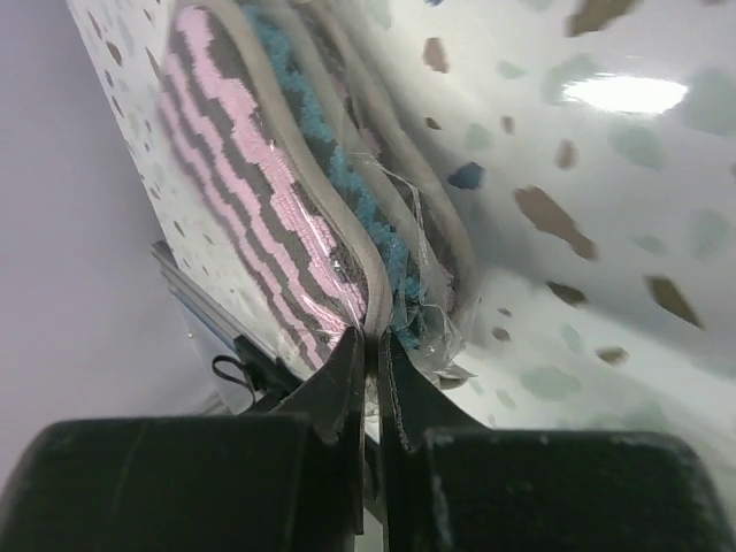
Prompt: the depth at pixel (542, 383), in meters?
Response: 0.179 m

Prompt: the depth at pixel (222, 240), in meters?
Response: 0.369 m

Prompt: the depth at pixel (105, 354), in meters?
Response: 0.575 m

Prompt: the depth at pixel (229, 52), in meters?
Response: 0.136 m

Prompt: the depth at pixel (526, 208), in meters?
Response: 0.144 m

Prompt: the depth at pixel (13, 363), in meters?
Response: 0.499 m

